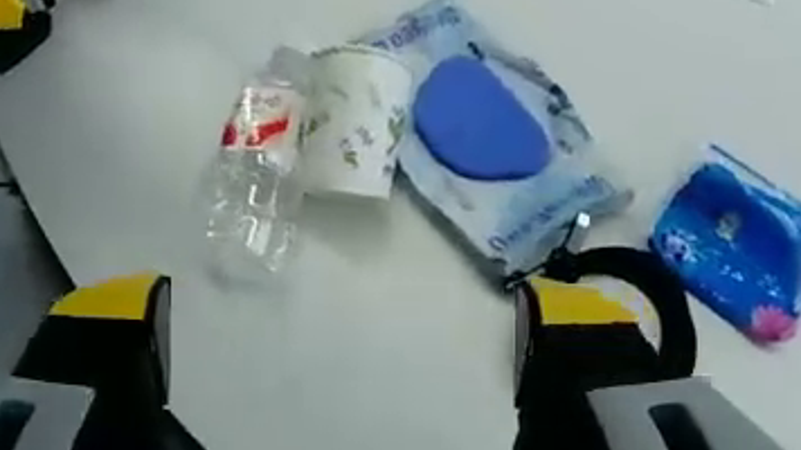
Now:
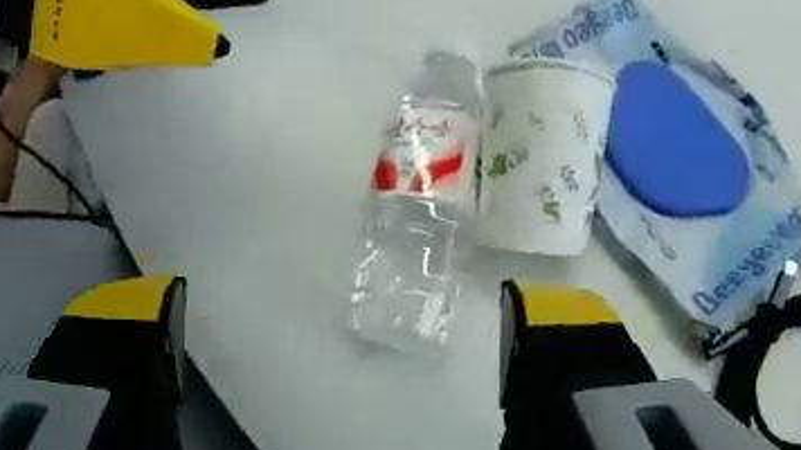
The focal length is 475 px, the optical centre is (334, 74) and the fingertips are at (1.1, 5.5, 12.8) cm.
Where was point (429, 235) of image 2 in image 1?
[260, 178]
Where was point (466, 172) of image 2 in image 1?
[290, 133]
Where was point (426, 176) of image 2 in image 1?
[256, 134]
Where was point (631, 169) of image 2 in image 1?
[436, 140]
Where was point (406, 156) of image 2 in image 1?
[243, 120]
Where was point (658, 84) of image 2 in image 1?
[469, 75]
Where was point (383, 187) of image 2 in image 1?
[227, 145]
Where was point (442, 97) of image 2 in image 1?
[279, 79]
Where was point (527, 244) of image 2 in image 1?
[335, 185]
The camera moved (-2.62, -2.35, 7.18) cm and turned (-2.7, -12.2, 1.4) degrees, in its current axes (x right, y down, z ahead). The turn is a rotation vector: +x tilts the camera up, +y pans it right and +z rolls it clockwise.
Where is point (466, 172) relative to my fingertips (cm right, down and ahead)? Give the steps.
Same point in image 1: (290, 133)
Lens distortion: too large to triangulate
Depth by eye ≈ 20.5 cm
Right of the camera ≈ 5.9 cm
Down from the camera ≈ 4.4 cm
Offset = (right, down, depth) - fingertips = (5.9, 4.4, 20.5) - (1.1, 5.5, 12.8) = (4.8, -1.1, 7.7) cm
Would the fingertips close on that exact spot? no
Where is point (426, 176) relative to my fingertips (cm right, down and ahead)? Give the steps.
Same point in image 1: (256, 134)
Lens distortion: small
With the camera's turn undone = (256, 134) rotated by (2.7, 12.2, -1.4) degrees = (359, 111)
Shift in x = 359 - 426 = -67 px
Pixels from centre = 359 - 334 = 25 px
Depth = (focal length × move right - pixels from centre × move ahead) / shift = (475 × (-2.62) - 25 × 7.18) / (-67) = (-1244.5 - 179.5) / (-67) = -1424 / (-67) = 21.3 cm
Right of the camera ≈ 4.2 cm
Down from the camera ≈ 4.7 cm
Offset = (right, down, depth) - fingertips = (4.2, 4.7, 21.3) - (1.1, 5.5, 12.8) = (3.1, -0.8, 8.5) cm
Would the fingertips close on that exact spot? no
